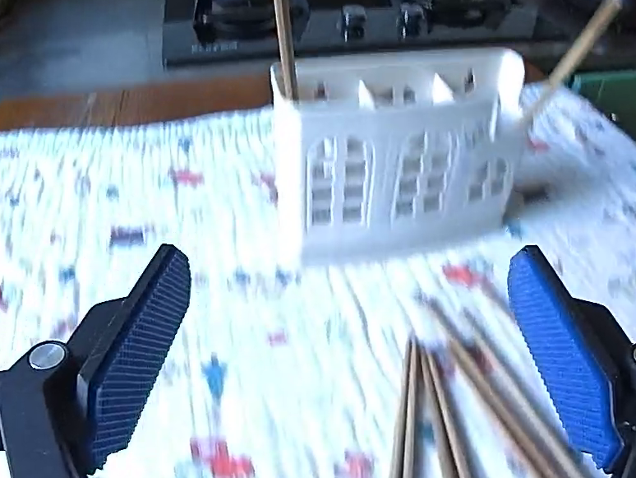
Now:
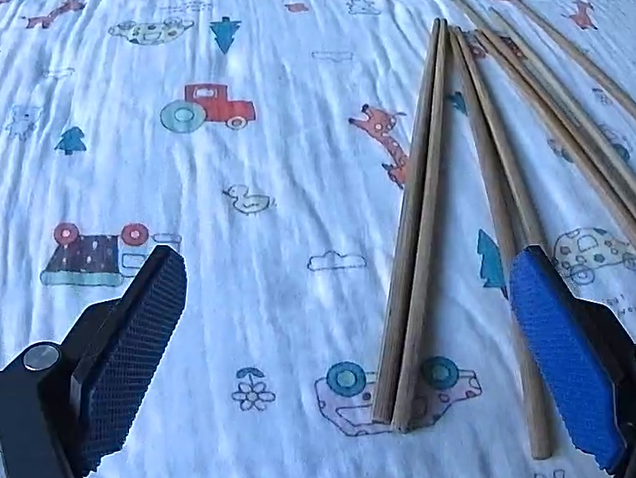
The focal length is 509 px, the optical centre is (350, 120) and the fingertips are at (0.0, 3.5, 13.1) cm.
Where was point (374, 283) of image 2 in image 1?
out of view
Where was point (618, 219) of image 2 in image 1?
out of view
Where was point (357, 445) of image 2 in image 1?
out of view
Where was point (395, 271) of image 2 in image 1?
out of view
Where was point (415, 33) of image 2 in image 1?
[389, 358]
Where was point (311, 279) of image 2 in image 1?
out of view
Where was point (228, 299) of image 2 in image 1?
out of view
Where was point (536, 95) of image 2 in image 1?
[498, 413]
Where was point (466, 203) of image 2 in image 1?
out of view
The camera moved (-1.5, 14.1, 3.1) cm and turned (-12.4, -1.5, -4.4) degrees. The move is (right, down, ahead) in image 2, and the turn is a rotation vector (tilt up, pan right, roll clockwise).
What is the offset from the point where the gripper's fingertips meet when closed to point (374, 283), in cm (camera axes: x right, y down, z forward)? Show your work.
In image 1: out of view, so can't triangulate
Estimated depth ≈ 18.3 cm
Right of the camera ≈ 0.9 cm
Down from the camera ≈ 6.1 cm
From the fingertips = (right, down, depth) - fingertips = (0.9, 6.1, 18.3) - (0.0, 3.5, 13.1) = (0.9, 2.6, 5.2) cm
Between the fingers? no
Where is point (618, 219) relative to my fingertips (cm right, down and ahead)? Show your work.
In image 1: out of view, so can't triangulate
Estimated depth ≈ 21.2 cm
Right of the camera ≈ 12.6 cm
Down from the camera ≈ 4.7 cm
From the fingertips = (right, down, depth) - fingertips = (12.6, 4.7, 21.2) - (0.0, 3.5, 13.1) = (12.6, 1.2, 8.1) cm
Between the fingers? no
